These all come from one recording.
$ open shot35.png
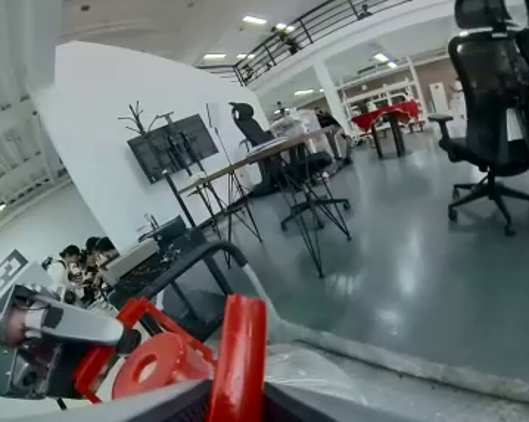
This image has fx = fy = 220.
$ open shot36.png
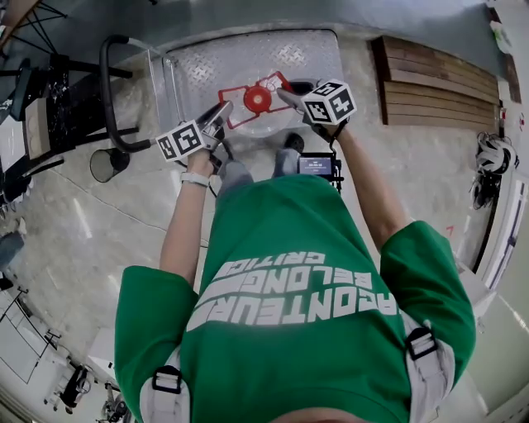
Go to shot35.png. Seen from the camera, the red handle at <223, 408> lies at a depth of 0.2 feet.
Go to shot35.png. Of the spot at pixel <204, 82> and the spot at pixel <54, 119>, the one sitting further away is the spot at pixel <204, 82>.
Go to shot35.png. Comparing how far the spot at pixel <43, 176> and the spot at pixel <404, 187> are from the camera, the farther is the spot at pixel <43, 176>.
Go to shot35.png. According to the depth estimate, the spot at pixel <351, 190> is 8.2 feet from the camera.
